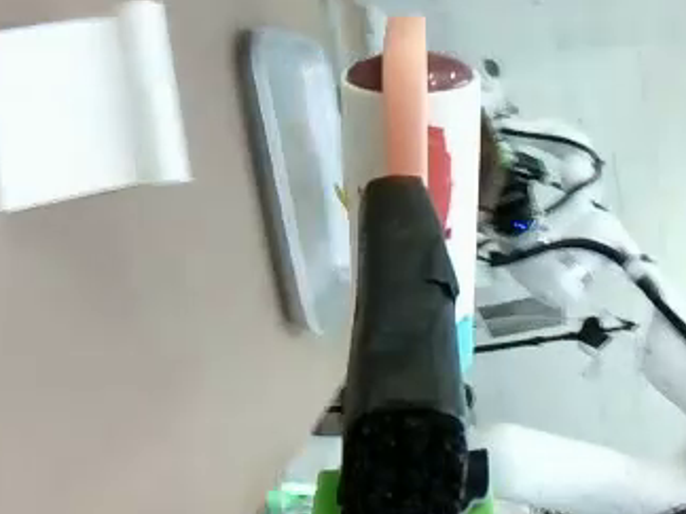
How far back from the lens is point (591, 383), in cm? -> Maybe 373 centimeters.
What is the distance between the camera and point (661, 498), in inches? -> Point (661, 498) sits about 39 inches away.
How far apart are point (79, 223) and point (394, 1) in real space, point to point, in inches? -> My estimate is 142 inches.
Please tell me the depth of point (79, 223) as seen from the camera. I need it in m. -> Roughly 0.48 meters from the viewpoint.
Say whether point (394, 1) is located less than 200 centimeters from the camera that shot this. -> No.
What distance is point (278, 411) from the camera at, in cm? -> I'd estimate 79 centimeters.
